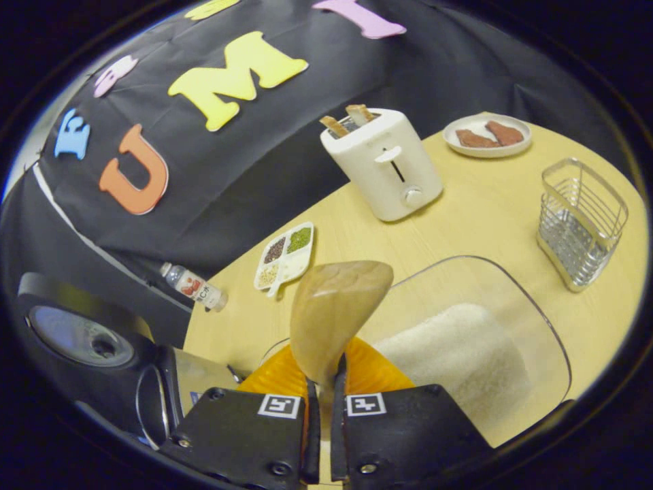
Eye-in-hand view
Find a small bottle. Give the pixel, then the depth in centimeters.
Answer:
(196, 286), 42.6 centimetres
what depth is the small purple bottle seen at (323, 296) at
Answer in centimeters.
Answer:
No small purple bottle in this image
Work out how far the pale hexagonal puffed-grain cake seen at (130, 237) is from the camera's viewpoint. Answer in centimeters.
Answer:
Not in frame
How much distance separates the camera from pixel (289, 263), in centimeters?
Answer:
Approx. 42.3 centimetres
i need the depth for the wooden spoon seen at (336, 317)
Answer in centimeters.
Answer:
Approx. 7.6 centimetres
